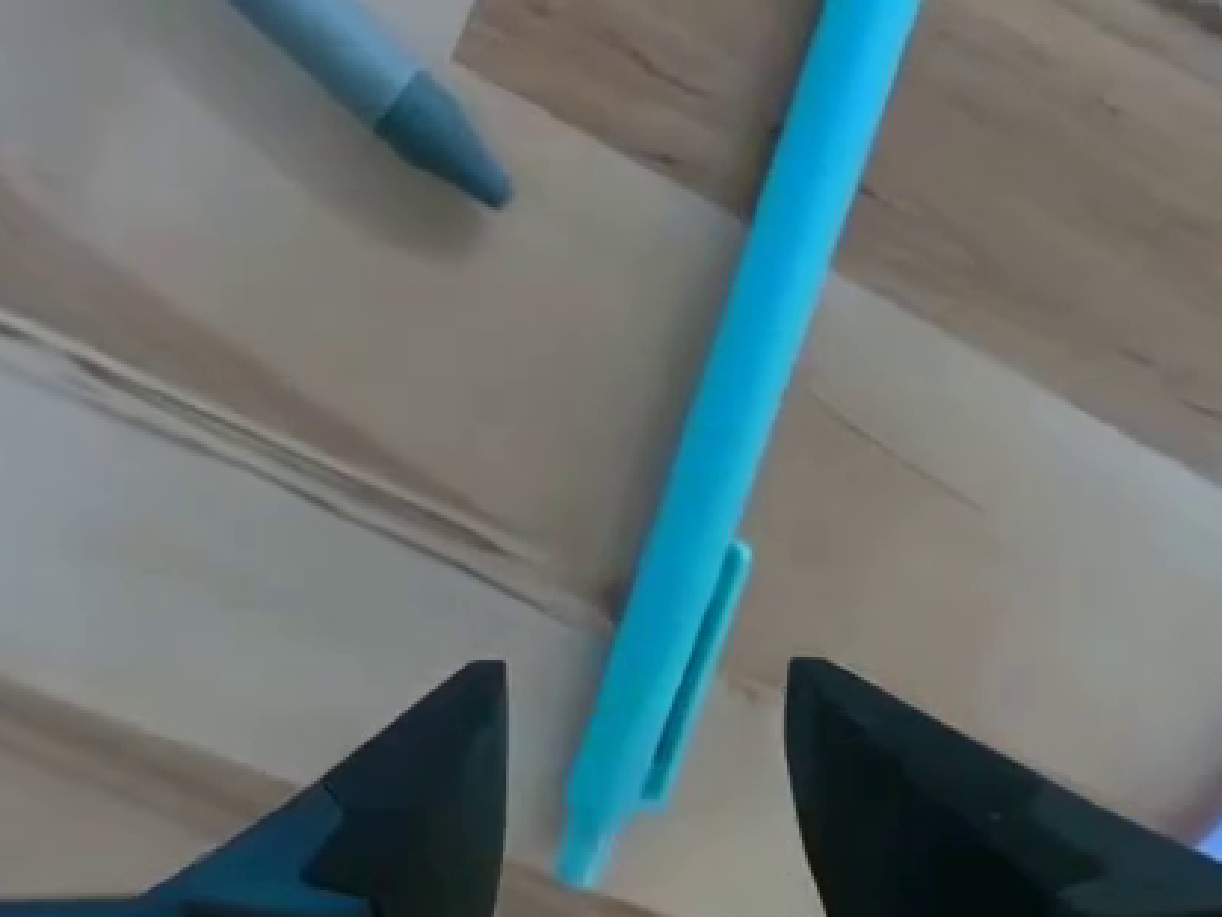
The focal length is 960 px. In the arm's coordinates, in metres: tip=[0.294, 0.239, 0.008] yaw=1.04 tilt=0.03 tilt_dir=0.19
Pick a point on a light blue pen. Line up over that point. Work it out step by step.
Light blue pen: at (673, 634)
Going straight down, the gripper lands at: (653, 653)
Offset right in the picture ≈ 0.002 m
Offset up in the picture ≈ 0.002 m
Picture right, in the arm's axes = (cos(yaw), sin(yaw)) = (cos(1.04), sin(1.04)) = (0.506, 0.862)
Picture up, in the arm's axes = (-sin(yaw), cos(yaw)) = (-0.862, 0.506)
Move = offset right * picture right + offset up * picture up = 0.002 * (0.506, 0.862) + 0.002 * (-0.862, 0.506) = (-0.001, 0.003) m
Goal = tip + move = (0.294, 0.239) + (-0.001, 0.003) = (0.293, 0.242) m
Distance to move = sqrt((-0.001)^2 + 0.003^2) = 0.003 m
Lined up before moving (within 0.02 m)? 0.003 < 0.02, so yes
